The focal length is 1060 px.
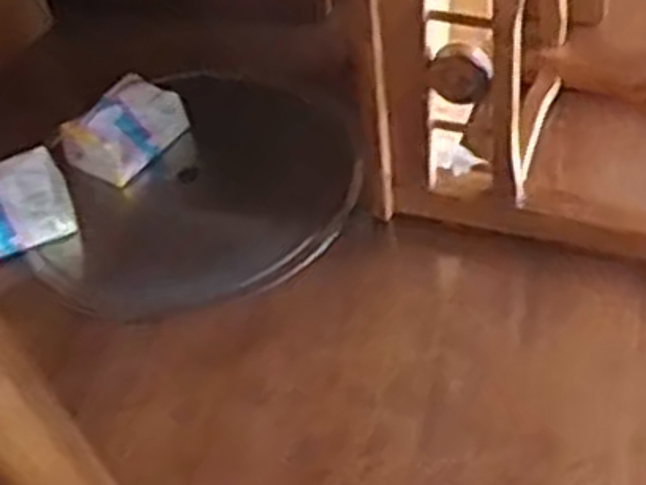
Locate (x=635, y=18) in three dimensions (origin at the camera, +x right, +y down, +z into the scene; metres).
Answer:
(0.418, -0.299, 1.381)

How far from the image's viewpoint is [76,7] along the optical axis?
1.376 metres

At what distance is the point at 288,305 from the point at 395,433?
0.620 ft

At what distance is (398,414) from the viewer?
0.945 m

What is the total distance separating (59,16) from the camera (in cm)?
136.2

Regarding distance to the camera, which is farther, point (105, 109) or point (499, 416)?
point (105, 109)

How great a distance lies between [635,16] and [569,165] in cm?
29.2

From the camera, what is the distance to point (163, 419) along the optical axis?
39.32 inches

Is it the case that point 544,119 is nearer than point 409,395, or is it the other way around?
point 409,395

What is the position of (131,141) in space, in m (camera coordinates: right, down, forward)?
(-0.212, -0.113, 1.197)

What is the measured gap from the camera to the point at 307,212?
4.088ft

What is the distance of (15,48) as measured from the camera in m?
1.354

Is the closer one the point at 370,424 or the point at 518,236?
the point at 370,424

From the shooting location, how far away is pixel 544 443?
0.910m

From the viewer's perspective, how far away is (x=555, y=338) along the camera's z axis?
1003 millimetres

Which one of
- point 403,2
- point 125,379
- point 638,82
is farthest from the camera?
point 638,82

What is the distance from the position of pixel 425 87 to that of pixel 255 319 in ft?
0.917

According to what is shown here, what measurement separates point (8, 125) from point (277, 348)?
0.577 metres

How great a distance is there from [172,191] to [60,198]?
14.1cm

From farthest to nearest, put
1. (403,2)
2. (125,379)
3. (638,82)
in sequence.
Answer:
1. (638,82)
2. (125,379)
3. (403,2)

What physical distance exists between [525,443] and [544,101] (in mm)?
436

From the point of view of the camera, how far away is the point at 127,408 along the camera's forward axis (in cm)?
101.5

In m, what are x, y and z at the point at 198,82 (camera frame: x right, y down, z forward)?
(-0.151, -0.194, 1.295)
